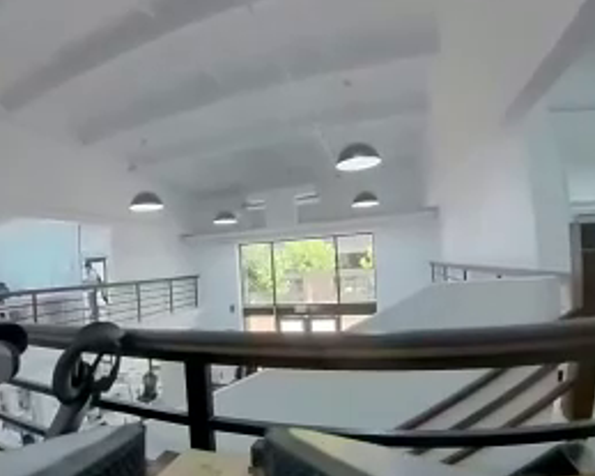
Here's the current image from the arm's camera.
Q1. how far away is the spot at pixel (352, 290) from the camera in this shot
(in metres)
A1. 6.49

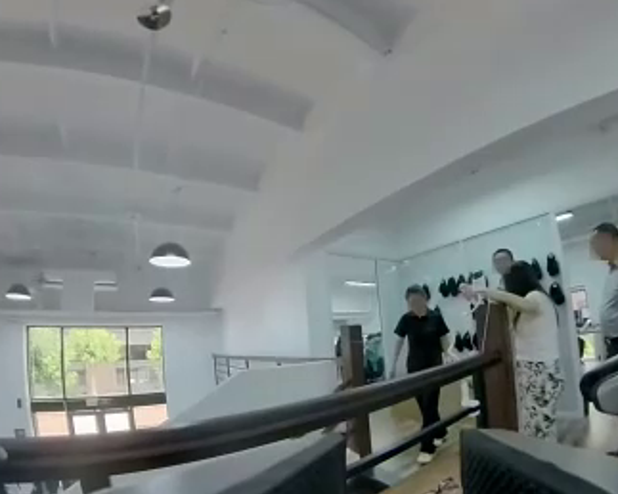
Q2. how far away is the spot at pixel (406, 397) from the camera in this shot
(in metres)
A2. 0.84

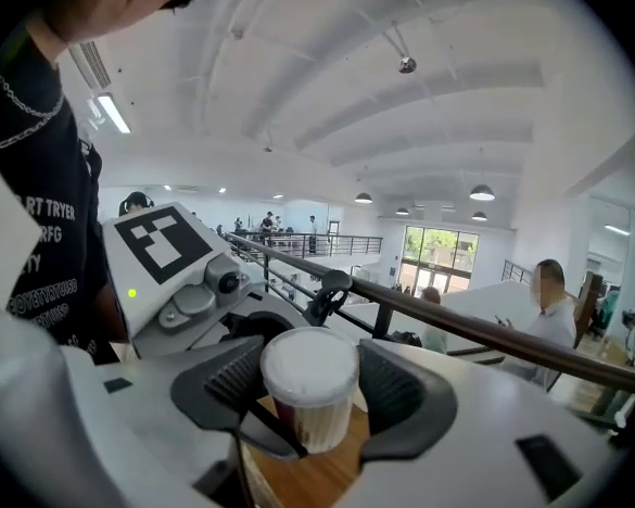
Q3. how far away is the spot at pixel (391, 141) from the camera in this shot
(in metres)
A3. 3.40

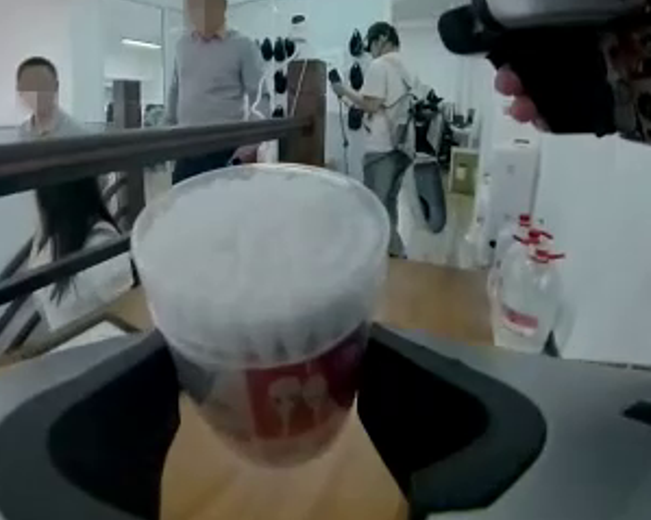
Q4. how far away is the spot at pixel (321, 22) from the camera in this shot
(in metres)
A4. 2.84

